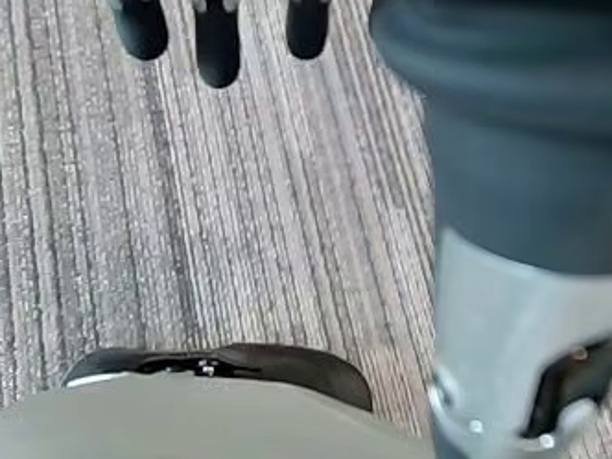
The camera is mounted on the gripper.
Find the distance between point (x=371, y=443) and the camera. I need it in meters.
0.133 m.
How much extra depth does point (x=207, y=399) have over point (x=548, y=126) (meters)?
0.133 m.
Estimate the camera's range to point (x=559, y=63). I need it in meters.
0.043 m.
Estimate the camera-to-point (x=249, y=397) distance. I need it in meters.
0.184 m.
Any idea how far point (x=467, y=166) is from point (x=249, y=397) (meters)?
0.148 m.
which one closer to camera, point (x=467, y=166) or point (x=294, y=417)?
Point (x=467, y=166).
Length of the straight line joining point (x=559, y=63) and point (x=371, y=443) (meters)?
0.109 m.
